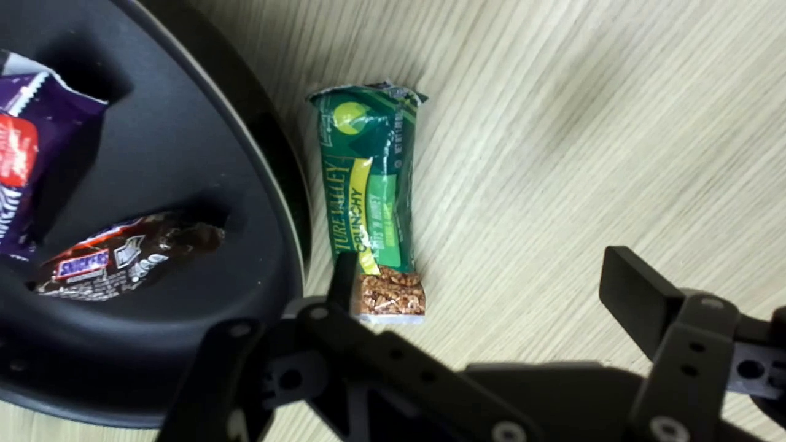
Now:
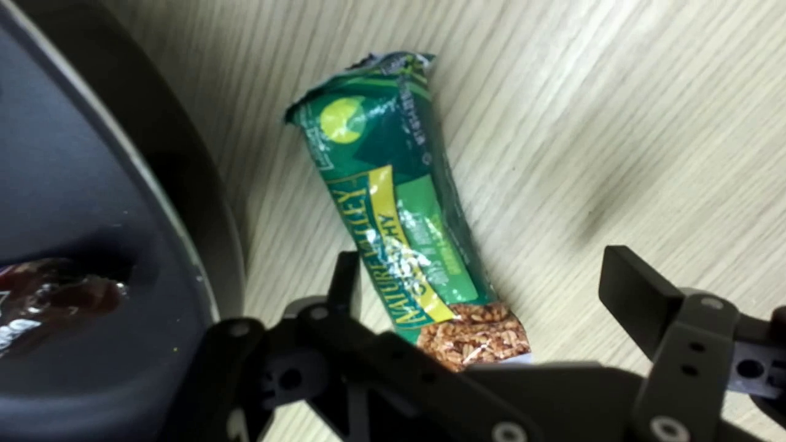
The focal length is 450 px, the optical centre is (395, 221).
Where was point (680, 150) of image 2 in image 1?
[609, 144]
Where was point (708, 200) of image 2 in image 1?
[636, 183]
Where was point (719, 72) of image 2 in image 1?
[635, 84]
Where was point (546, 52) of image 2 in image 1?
[499, 71]
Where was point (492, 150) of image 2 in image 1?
[462, 144]
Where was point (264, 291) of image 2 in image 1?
hidden
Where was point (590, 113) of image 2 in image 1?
[536, 116]
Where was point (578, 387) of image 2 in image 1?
on the gripper
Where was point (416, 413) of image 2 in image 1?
on the gripper
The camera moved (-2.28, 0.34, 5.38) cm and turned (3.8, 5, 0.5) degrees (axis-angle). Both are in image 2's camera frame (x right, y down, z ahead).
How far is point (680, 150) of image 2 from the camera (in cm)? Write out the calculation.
Match in image 1: (609, 144)
Lens distortion: small
Corrected for the turn = (609, 144) rotated by (-3.8, -5, -0.5) degrees = (560, 175)
Parallax in x = 560 - 680 = -120 px
Pixels from centre = 560 - 395 = 165 px
Depth = (focal length * move right - pixels from centre * move ahead) / parallax = (450 * (-2.28) - 165 * 5.38) / (-120) = (-1026 - 887.7) / (-120) = -1913.7 / (-120) = 15.9 cm
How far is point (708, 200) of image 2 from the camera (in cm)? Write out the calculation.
Match in image 1: (636, 183)
Lens distortion: small
Corrected for the turn = (636, 183) rotated by (-3.8, -5, -0.5) degrees = (587, 212)
Parallax in x = 587 - 708 = -121 px
Pixels from centre = 587 - 395 = 192 px
Depth = (focal length * move right - pixels from centre * move ahead) / parallax = (450 * (-2.28) - 192 * 5.38) / (-121) = (-1026 - 1032.96) / (-121) = -2058.96 / (-121) = 17.0 cm
